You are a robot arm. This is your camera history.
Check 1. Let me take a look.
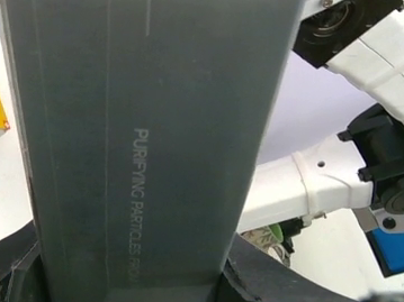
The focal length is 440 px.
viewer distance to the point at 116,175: 8 centimeters
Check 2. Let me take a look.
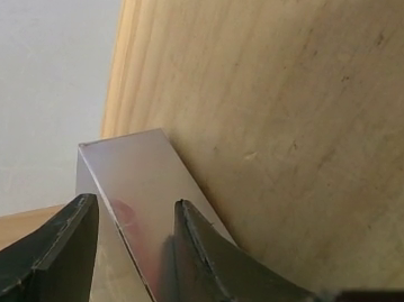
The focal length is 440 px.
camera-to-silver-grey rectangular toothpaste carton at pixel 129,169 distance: 18 centimeters
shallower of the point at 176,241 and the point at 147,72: the point at 176,241
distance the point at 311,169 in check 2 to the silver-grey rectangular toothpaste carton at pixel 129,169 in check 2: 8 centimeters
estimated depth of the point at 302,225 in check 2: 13 centimeters
